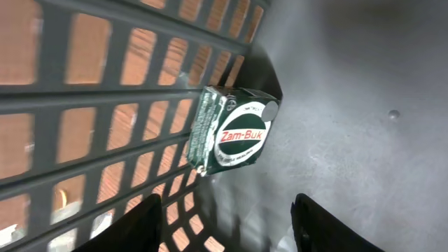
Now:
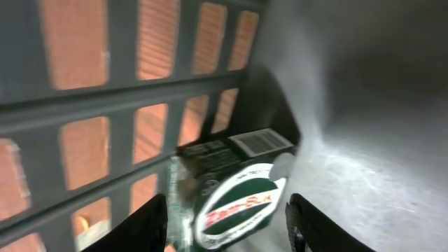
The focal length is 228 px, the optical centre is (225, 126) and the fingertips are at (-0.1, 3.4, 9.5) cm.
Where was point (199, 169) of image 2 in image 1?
[227, 92]
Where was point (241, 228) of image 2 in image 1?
[238, 158]
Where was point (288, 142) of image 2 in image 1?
[274, 97]
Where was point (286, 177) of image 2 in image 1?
[271, 121]
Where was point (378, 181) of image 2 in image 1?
[328, 123]
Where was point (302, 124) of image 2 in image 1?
[283, 88]
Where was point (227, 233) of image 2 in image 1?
[229, 158]
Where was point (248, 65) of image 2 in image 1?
[252, 43]
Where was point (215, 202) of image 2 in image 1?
[230, 122]
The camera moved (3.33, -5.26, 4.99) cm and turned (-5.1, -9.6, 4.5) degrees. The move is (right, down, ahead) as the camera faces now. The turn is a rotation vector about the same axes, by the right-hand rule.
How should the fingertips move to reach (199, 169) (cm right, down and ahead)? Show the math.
Same point in image 1: (227, 92)
Lens distortion: small
Without the rotation = (227, 92) rotated by (5.1, 9.6, -4.5) degrees = (262, 69)
Shift in y = 69 − 169 = -100 px
Pixels from centre = 69 − 126 = -57 px
Depth = (focal length × move down − pixels from centre × move ahead) / shift = (228 × (-5.26) − (-57) × 4.99) / (-100) = (-1199.28 − (-284.43)) / (-100) = -914.85 / (-100) = 9.1 cm
Right of the camera = (x − centre x) × depth / focal length = (199 − 225) × 9.1 / 228 = -1.0 cm
Down from the camera = (y − centre y) × depth / focal length = (169 − 126) × 9.1 / 228 = 1.7 cm
Offset = (right, down, depth) − fingertips = (-1.0, 1.7, 9.1) − (-0.1, 3.4, 9.5) = (-0.9, -1.7, -0.4) cm
Between the fingers? maybe
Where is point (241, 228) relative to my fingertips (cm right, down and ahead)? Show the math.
Same point in image 1: (238, 158)
Lens distortion: small
Without the rotation = (238, 158) rotated by (5.1, 9.6, -4.5) degrees = (279, 135)
Shift in y = 135 − 228 = -93 px
Pixels from centre = 135 − 126 = 9 px
Depth = (focal length × move down − pixels from centre × move ahead) / shift = (228 × (-5.26) − 9 × 4.99) / (-93) = (-1199.28 − 44.91) / (-93) = -1244.19 / (-93) = 13.4 cm
Right of the camera = (x − centre x) × depth / focal length = (241 − 225) × 13.4 / 228 = 0.9 cm
Down from the camera = (y − centre y) × depth / focal length = (228 − 126) × 13.4 / 228 = 6.0 cm
Offset = (right, down, depth) − fingertips = (0.9, 6.0, 13.4) − (-0.1, 3.4, 9.5) = (1.0, 2.6, 3.9) cm
Between the fingers? no
